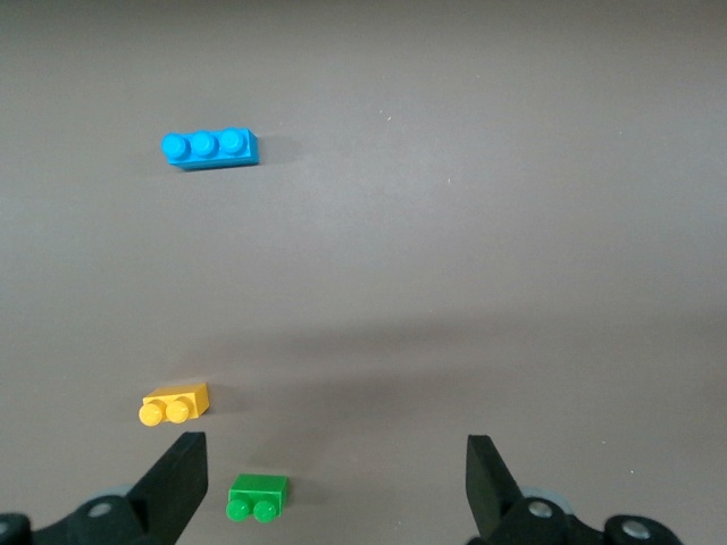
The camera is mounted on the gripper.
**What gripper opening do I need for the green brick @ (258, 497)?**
The width across the green brick @ (258, 497) works out to 67mm.

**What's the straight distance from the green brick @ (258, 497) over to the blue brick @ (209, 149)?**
In the real scene, the green brick @ (258, 497) and the blue brick @ (209, 149) are separated by 404mm, point to point.

